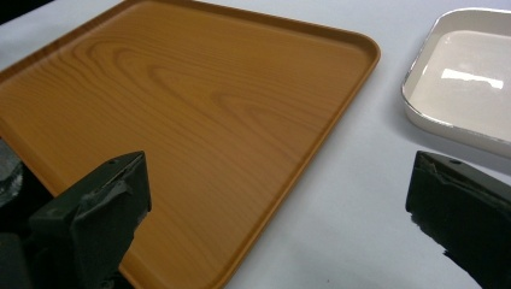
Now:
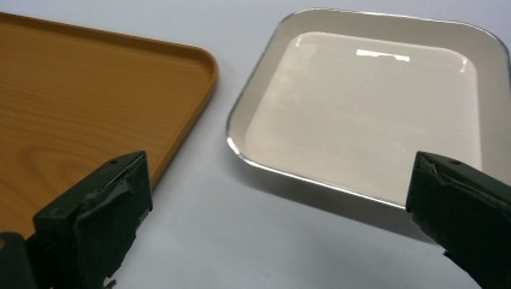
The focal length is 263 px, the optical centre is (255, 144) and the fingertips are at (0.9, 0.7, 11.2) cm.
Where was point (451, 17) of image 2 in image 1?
out of view
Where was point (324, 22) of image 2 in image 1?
[476, 21]
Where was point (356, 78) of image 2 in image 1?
out of view
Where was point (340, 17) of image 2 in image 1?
[491, 17]
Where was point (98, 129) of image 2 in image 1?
[273, 86]
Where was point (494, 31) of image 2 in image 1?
out of view
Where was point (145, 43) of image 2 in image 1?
[307, 27]
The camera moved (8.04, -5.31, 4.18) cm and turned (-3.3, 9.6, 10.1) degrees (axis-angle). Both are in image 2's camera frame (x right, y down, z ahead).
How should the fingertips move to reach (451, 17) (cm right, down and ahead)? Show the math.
In image 1: out of view, so can't triangulate
Estimated depth ≈ 21.6 cm
Right of the camera ≈ 16.3 cm
Down from the camera ≈ -10.5 cm
Offset = (right, down, depth) - fingertips = (16.3, -10.5, 21.6) - (0.9, 0.7, 11.2) = (15.4, -11.2, 10.4) cm
Between the fingers? no
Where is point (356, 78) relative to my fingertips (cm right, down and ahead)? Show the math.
In image 1: out of view, so can't triangulate
Estimated depth ≈ 18.9 cm
Right of the camera = (x - centre x) · depth / focal length = (356 - 255) · 18.9 / 263 = 7.3 cm
Down from the camera = (y - centre y) · depth / focal length = (78 - 144) · 18.9 / 263 = -4.7 cm
Offset = (right, down, depth) - fingertips = (7.3, -4.7, 18.9) - (0.9, 0.7, 11.2) = (6.4, -5.4, 7.7) cm
Between the fingers? no
